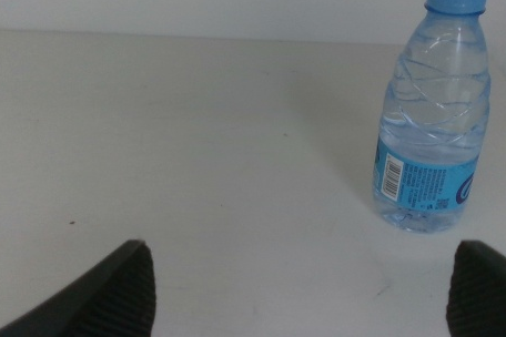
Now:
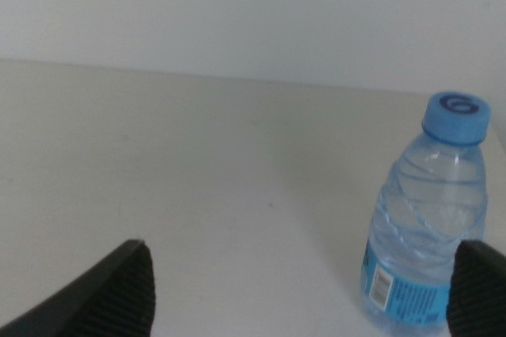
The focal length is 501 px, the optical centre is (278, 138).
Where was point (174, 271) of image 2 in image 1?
[195, 185]
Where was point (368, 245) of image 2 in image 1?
[379, 140]
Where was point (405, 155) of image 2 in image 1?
[411, 39]
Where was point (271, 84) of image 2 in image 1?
[281, 39]
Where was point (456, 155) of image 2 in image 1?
[458, 26]
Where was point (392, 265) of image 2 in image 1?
[401, 150]
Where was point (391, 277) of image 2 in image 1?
[401, 163]
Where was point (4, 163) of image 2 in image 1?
[30, 106]
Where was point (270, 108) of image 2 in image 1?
[281, 57]
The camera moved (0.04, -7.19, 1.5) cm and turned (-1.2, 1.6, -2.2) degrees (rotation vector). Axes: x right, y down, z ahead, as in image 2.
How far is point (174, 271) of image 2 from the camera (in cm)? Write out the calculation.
Same point in image 1: (195, 185)
Lens distortion: small
Corrected for the turn = (195, 185) rotated by (1.2, -1.6, 2.2) degrees = (179, 171)
Parallax in y = 171 - 271 = -100 px
Pixels from centre = 171 - 138 = 33 px
Depth = (focal length * move down - pixels from centre * move ahead) / parallax = (501 * (-7.19) - 33 * 1.5) / (-100) = (-3602.19 - 49.5) / (-100) = -3651.69 / (-100) = 36.5 cm
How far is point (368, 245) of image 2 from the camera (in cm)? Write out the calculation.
Same point in image 1: (379, 140)
Lens distortion: small
Corrected for the turn = (379, 140) rotated by (1.2, -1.6, 2.2) degrees = (365, 133)
Parallax in y = 133 - 245 = -112 px
Pixels from centre = 133 - 138 = -5 px
Depth = (focal length * move down - pixels from centre * move ahead) / parallax = (501 * (-7.19) - (-5) * 1.5) / (-112) = (-3602.19 - (-7.5)) / (-112) = -3594.69 / (-112) = 32.1 cm
